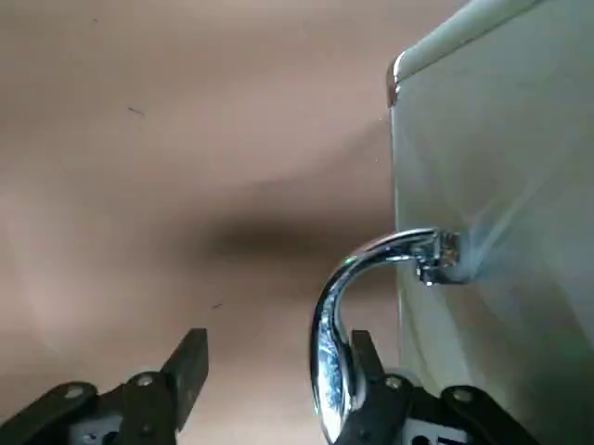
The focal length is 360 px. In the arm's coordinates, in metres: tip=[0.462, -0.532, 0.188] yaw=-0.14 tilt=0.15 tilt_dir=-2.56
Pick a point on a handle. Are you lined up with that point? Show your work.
Handle: pixel (329, 345)
Spot straight below the gripper: (315, 237)
Offset right in the picture ≈ 0.022 m
Offset up in the picture ≈ 0.013 m (as if seen from straight overhead; perspective puts the point's pixel below the landing spot)
Picture right, in the arm's axes = (cos(yaw), sin(yaw)) = (cos(-0.14), sin(-0.14)) = (0.990, -0.140)
Picture up, in the arm's axes = (-sin(yaw), cos(yaw)) = (0.140, 0.990)
Move = offset right * picture right + offset up * picture up = 0.022 * (0.990, -0.140) + 0.013 * (0.140, 0.990) = (0.024, 0.010) m
New position = tip + move = (0.462, -0.532) + (0.024, 0.010) = (0.486, -0.522) m
Length of the move = sqrt(0.024^2 + 0.010^2) = 0.026 m
Lined up (within 0.02 m)? 0.026 >= 0.02, so no
